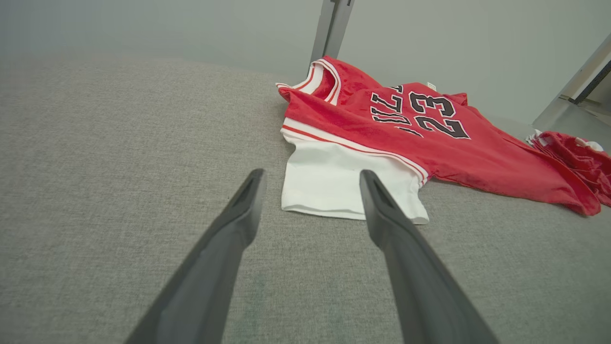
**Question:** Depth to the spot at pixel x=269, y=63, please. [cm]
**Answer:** around 66.1 cm

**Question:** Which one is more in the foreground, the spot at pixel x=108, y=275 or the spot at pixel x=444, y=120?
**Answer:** the spot at pixel x=108, y=275

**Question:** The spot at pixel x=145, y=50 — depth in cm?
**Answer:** around 58.7 cm

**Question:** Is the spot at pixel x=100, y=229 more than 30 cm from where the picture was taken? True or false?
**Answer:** false

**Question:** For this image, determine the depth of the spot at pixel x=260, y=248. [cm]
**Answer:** around 16.0 cm

